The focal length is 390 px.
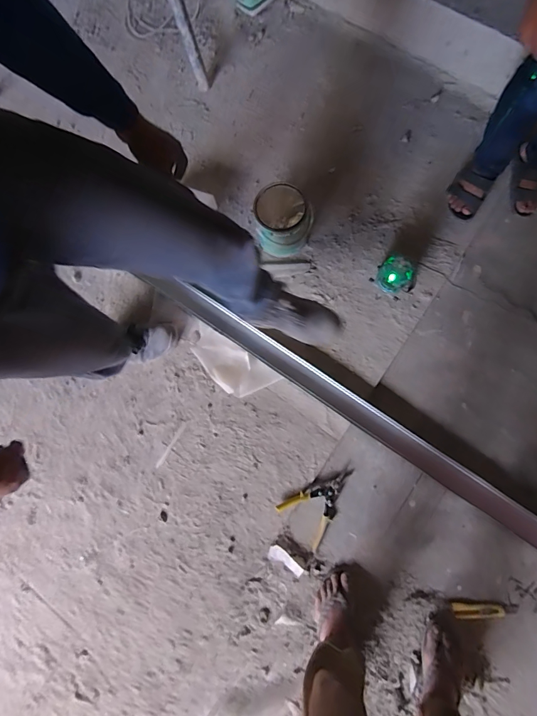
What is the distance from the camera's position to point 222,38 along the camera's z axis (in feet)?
4.329

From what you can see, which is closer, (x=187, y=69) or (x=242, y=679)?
(x=242, y=679)

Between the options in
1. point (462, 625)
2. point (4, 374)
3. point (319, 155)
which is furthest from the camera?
point (319, 155)

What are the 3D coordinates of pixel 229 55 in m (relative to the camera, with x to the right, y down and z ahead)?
(-0.148, -1.136, 1.308)

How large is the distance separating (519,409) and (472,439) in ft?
0.593

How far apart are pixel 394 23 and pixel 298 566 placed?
1.798 m

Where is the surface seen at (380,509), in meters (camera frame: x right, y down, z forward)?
(0.328, 0.425, 1.174)

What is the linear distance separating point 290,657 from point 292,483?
438 mm

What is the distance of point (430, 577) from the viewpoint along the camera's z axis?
45.12 inches

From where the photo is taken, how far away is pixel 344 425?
1.181 m

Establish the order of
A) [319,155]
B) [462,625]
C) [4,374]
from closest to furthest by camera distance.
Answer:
[4,374] < [462,625] < [319,155]

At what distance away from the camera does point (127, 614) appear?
1201 mm

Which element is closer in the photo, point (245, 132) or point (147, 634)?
point (147, 634)

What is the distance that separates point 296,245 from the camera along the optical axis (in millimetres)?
1168

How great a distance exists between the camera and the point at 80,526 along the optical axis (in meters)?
1.243

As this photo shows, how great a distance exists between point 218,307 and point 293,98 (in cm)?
81.9

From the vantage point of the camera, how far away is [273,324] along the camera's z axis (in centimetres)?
102.6

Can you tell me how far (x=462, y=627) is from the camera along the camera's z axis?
3.673 feet

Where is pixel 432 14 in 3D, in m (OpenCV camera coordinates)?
(0.547, -1.151, 1.121)

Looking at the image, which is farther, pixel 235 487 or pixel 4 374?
pixel 235 487

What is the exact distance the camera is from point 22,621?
4.052ft

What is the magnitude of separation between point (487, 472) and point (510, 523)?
0.137 metres

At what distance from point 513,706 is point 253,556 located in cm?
76.1
